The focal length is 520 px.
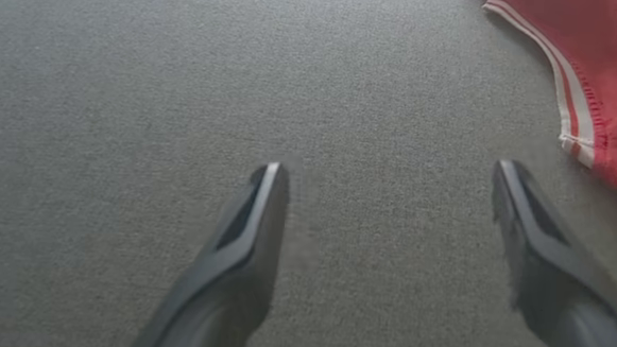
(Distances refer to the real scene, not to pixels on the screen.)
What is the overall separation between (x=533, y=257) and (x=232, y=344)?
0.05 meters

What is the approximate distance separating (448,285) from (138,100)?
156mm

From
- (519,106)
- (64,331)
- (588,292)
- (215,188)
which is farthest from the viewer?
(519,106)

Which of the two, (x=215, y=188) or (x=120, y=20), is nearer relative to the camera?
(x=215, y=188)

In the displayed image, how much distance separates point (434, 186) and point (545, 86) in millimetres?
99

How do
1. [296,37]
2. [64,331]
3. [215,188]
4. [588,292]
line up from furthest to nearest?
[296,37], [215,188], [64,331], [588,292]

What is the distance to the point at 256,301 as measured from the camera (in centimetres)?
8.9

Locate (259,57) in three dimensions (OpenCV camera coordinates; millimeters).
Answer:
(-25, -59, 264)

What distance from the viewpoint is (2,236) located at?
0.649 feet

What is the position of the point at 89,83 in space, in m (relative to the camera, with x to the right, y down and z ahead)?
(-0.101, -0.043, 0.253)

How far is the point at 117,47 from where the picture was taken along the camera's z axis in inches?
10.75

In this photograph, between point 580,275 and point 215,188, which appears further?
point 215,188

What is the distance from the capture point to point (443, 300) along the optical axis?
0.598 ft

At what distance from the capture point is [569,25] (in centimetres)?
28.3

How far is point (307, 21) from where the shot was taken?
290 millimetres

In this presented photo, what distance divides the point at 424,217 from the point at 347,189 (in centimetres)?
3.2

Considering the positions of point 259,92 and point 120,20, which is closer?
point 259,92

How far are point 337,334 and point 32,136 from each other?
15.0 cm

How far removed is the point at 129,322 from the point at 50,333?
0.02m

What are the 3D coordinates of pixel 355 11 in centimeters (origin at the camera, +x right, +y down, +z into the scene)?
(2.7, -9.7, 30.1)

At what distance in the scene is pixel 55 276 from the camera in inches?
7.38

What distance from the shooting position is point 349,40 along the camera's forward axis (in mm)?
277

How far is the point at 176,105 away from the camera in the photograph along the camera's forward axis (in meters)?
0.24
